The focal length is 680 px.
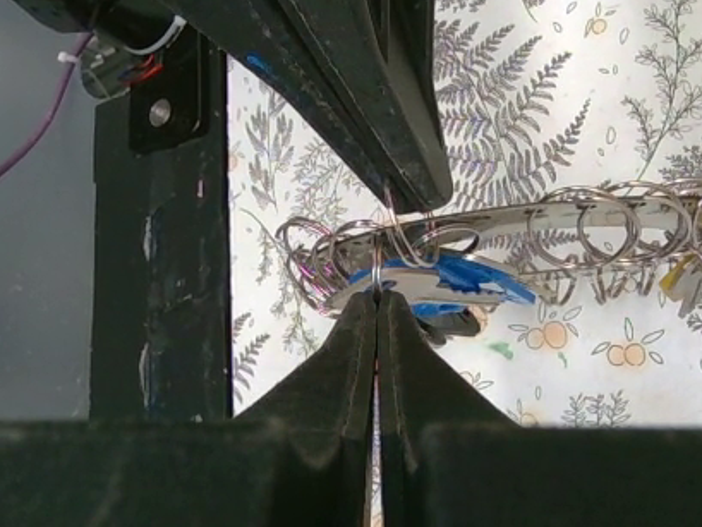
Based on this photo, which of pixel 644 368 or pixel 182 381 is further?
pixel 182 381

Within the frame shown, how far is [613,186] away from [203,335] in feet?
0.859

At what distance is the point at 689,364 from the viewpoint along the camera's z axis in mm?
286

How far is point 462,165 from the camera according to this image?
0.357 meters

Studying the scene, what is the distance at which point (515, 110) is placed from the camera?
0.345m

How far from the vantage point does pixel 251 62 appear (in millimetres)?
123

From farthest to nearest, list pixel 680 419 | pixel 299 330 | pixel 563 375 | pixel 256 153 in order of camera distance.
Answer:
pixel 256 153
pixel 299 330
pixel 563 375
pixel 680 419

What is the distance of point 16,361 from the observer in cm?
52.8

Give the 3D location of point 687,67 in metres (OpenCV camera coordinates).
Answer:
(0.158, -0.092, 0.303)

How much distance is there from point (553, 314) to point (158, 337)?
0.261 metres

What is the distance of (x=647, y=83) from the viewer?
0.312 meters

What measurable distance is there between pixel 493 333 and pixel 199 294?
0.199 metres

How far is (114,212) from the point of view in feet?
1.628

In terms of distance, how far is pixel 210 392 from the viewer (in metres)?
0.424

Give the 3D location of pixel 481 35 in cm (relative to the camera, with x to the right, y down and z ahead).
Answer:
(7.2, -12.6, 36.2)

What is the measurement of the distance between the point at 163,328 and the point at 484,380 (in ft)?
0.732

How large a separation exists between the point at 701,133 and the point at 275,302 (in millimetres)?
247

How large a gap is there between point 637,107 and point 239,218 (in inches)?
9.60

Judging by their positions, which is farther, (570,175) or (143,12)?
(143,12)

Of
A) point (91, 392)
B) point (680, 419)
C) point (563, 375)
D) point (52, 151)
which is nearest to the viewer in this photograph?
point (680, 419)

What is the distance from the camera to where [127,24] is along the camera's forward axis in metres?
0.457

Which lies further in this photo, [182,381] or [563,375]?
[182,381]

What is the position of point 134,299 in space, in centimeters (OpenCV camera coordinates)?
(-14.7, 2.4, 47.0)
